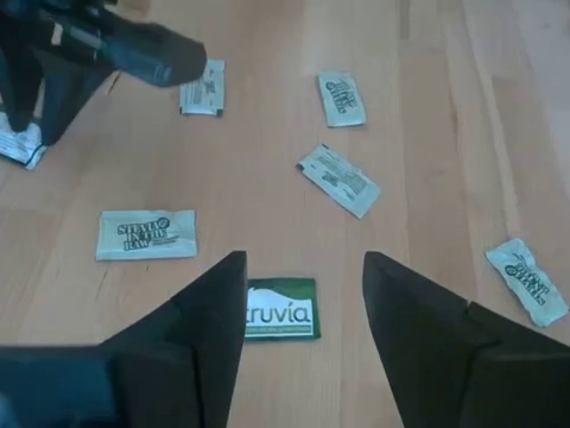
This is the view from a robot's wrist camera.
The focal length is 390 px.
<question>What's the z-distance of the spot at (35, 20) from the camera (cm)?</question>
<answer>22.2 centimeters</answer>
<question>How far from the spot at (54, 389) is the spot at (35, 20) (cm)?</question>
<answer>26.3 centimeters</answer>
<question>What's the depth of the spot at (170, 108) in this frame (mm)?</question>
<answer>299 millimeters</answer>
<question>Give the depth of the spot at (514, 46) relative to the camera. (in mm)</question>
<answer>416 millimeters</answer>
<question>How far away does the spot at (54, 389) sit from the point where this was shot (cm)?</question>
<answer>3.5 centimeters</answer>
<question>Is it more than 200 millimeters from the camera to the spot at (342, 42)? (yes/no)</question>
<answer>yes</answer>
